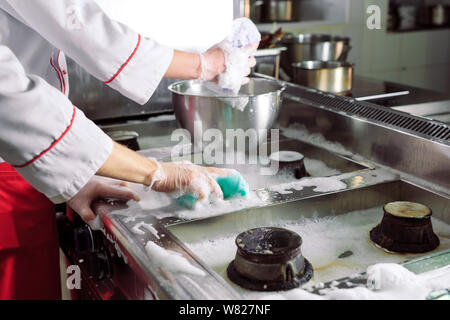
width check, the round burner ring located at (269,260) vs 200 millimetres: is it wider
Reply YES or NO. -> NO.
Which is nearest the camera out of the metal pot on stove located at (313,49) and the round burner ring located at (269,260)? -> The nearer one is the round burner ring.
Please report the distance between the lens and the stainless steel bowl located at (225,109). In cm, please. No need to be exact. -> Close to 181 centimetres.
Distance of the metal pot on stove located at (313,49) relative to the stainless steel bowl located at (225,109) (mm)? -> approx 817 millimetres
